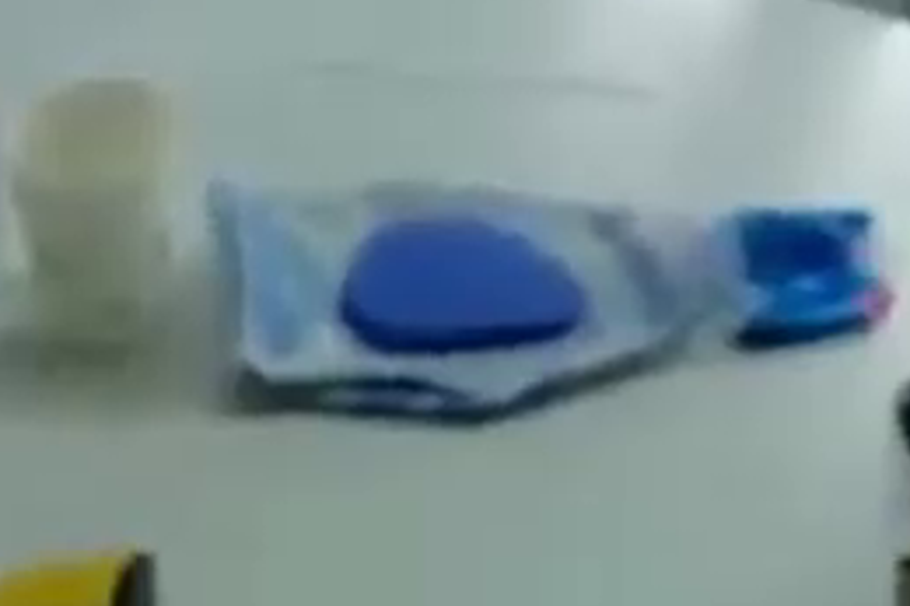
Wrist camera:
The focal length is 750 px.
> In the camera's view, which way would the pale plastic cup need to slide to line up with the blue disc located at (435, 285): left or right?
right
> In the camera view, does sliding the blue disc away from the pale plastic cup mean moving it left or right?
right
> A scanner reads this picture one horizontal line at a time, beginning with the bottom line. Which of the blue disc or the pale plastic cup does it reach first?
the blue disc
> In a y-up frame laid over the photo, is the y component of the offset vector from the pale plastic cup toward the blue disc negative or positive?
negative
